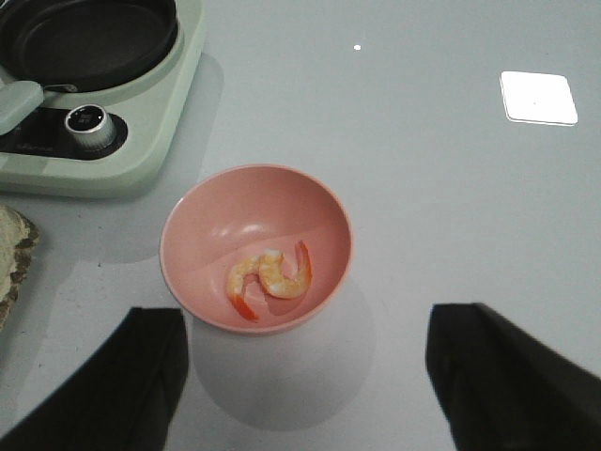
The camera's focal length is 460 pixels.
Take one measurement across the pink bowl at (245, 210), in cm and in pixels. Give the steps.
Real span ≈ 13.2 cm
Opposite edges: (160, 249), (351, 249)
Apparent span = 351 - 160 = 191 px
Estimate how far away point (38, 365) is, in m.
0.334
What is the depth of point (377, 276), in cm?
37.4
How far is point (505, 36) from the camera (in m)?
0.544
